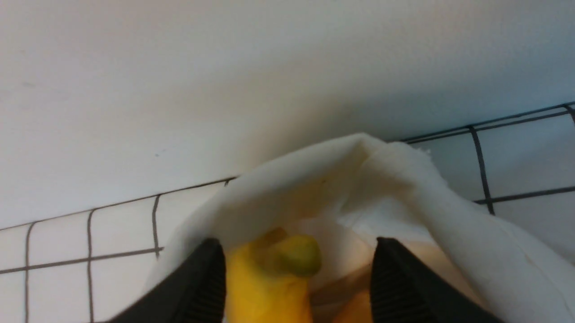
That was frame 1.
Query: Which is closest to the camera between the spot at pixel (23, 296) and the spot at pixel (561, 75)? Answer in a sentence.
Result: In this photo, of the spot at pixel (23, 296) and the spot at pixel (561, 75), the one closer to the camera is the spot at pixel (561, 75).
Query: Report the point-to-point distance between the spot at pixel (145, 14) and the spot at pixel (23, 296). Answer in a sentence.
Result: The estimated distance from the spot at pixel (23, 296) to the spot at pixel (145, 14) is 9.5 inches.
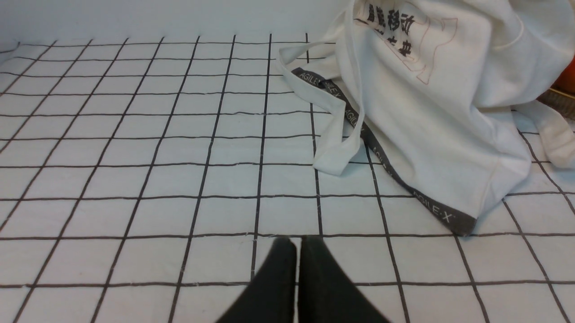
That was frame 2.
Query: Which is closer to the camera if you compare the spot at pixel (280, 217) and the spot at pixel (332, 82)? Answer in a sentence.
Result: Depth-wise, of the spot at pixel (280, 217) and the spot at pixel (332, 82), the nearer is the spot at pixel (280, 217).
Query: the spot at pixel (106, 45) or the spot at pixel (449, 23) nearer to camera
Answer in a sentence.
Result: The nearer to the camera, of the spot at pixel (106, 45) and the spot at pixel (449, 23), is the spot at pixel (449, 23).
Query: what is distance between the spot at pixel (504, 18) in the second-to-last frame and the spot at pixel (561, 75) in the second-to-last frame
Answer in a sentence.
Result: The spot at pixel (561, 75) in the second-to-last frame lies at a distance from the spot at pixel (504, 18) in the second-to-last frame of about 2.8 inches.
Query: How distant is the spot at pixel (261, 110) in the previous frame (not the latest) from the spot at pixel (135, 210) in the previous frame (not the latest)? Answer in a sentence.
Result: Between the spot at pixel (135, 210) in the previous frame (not the latest) and the spot at pixel (261, 110) in the previous frame (not the latest), the distance is 5.4 inches.
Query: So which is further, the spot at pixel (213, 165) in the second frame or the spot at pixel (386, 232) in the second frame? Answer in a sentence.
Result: Between the spot at pixel (213, 165) in the second frame and the spot at pixel (386, 232) in the second frame, the one lying at greater depth is the spot at pixel (213, 165) in the second frame.
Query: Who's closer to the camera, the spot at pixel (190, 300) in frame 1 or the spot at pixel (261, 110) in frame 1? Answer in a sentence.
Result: Of the spot at pixel (261, 110) in frame 1 and the spot at pixel (190, 300) in frame 1, the one nearer the lens is the spot at pixel (190, 300) in frame 1.
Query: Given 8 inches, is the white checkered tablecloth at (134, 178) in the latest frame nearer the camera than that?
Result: nope
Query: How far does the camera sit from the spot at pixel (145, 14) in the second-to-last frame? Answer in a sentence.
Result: The spot at pixel (145, 14) in the second-to-last frame lies at roughly 4.0 inches from the camera.
